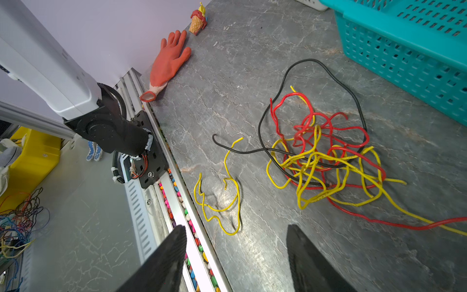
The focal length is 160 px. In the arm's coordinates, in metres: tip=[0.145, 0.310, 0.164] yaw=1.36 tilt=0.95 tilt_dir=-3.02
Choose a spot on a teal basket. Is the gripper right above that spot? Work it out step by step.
Teal basket: at (404, 39)
Spot straight below the gripper: (280, 224)
Gap right in the image ~ 0.138 m
Gap up in the image ~ 0.137 m
Image right, in the arm's axes = (cos(yaw), sin(yaw)) = (cos(1.36), sin(1.36)) = (0.209, 0.978)
Image up, in the arm's axes = (-sin(yaw), cos(yaw)) = (-0.978, 0.209)
Move = gap right * image right + gap up * image up = 0.138 * (0.209, 0.978) + 0.137 * (-0.978, 0.209) = (-0.105, 0.164) m
Goal = tip + move = (0.145, 0.310) + (-0.105, 0.164) = (0.040, 0.474) m
Length of the move = sqrt((-0.105)**2 + 0.164**2) = 0.195 m
Lined up (within 0.02 m)? 0.195 >= 0.02, so no
